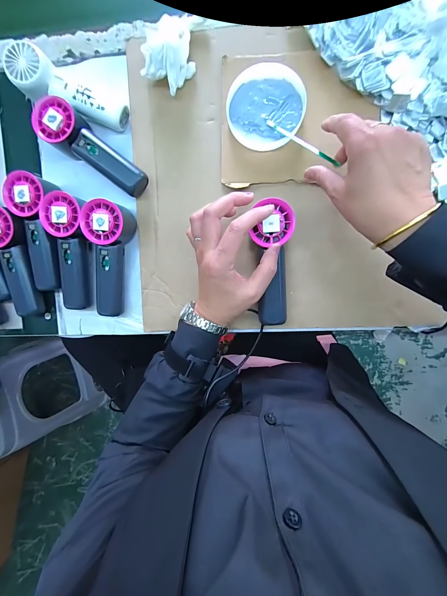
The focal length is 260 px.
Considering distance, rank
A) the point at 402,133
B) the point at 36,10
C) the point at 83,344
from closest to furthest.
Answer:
the point at 402,133
the point at 83,344
the point at 36,10

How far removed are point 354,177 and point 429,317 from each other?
0.214 metres

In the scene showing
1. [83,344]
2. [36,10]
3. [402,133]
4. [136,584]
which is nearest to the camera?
[136,584]

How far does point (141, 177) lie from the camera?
34.7 centimetres

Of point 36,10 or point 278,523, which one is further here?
point 36,10

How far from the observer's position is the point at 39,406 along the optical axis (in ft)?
3.917

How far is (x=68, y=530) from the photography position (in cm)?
22.8

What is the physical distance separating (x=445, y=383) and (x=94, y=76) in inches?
55.86

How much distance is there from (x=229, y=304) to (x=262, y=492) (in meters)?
0.176

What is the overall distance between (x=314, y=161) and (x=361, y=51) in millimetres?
133

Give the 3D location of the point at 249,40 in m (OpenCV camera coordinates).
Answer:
(0.035, -0.348, 0.346)

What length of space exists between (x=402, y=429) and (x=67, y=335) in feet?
1.445

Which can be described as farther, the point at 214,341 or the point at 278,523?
the point at 214,341

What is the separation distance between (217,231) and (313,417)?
0.208 m

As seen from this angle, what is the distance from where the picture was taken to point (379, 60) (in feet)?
1.004

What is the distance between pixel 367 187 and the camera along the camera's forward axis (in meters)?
0.238

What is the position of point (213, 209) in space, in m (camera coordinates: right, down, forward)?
(-0.011, -0.096, 0.278)

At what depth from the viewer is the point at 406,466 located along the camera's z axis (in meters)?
0.171

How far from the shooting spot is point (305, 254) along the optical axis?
35.3 centimetres

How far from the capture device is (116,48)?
37.0 cm

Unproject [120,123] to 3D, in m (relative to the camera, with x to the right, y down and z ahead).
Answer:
(-0.143, -0.241, 0.355)

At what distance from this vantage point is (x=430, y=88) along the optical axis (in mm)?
303

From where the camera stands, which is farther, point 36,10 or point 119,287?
point 36,10
